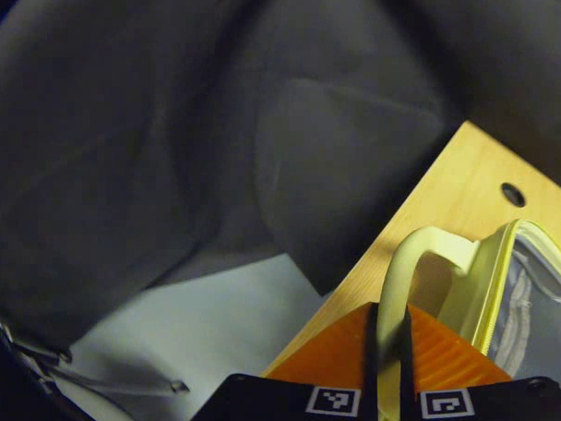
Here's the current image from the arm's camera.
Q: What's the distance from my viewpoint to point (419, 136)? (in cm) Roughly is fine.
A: 55
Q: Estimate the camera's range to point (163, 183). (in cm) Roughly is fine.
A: 59
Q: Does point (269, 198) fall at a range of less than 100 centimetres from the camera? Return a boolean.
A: true
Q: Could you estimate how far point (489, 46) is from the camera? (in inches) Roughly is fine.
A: 13
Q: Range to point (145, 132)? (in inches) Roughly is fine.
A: 18
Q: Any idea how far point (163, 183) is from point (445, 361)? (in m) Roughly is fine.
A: 0.61
